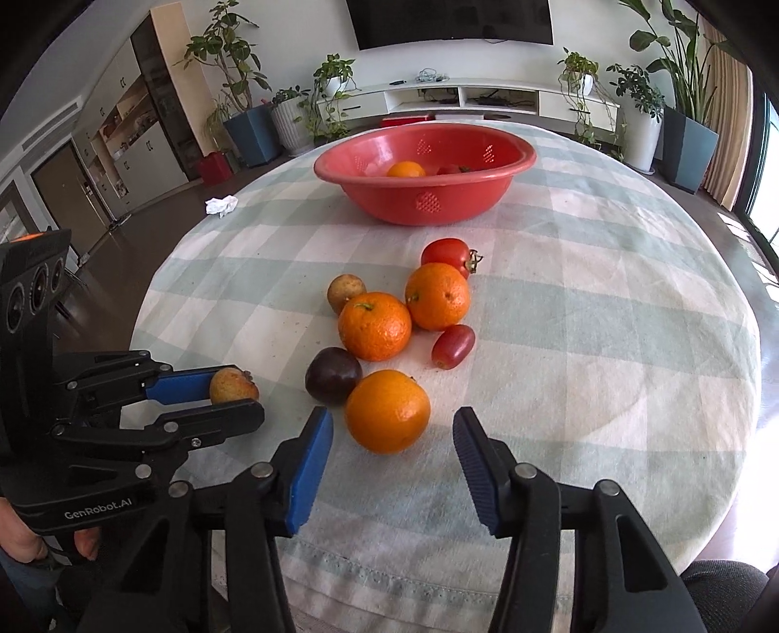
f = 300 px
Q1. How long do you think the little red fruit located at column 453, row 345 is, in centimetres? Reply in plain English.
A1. End to end, the little red fruit located at column 453, row 345 spans about 2.7 centimetres.

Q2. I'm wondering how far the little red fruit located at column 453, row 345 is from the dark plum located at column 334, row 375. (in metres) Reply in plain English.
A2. Measured point to point, the dark plum located at column 334, row 375 and the little red fruit located at column 453, row 345 are 0.061 metres apart.

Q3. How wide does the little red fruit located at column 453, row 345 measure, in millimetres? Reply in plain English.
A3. To grasp the little red fruit located at column 453, row 345, the gripper must open about 17 millimetres.

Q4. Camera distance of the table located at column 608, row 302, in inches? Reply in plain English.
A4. Seen from the camera, the table located at column 608, row 302 lies at a depth of 6.3 inches.

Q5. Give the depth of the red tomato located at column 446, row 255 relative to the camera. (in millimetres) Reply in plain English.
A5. The camera is separated from the red tomato located at column 446, row 255 by 173 millimetres.

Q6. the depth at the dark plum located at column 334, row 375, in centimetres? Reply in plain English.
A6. The camera sees the dark plum located at column 334, row 375 at a depth of 14.4 centimetres.

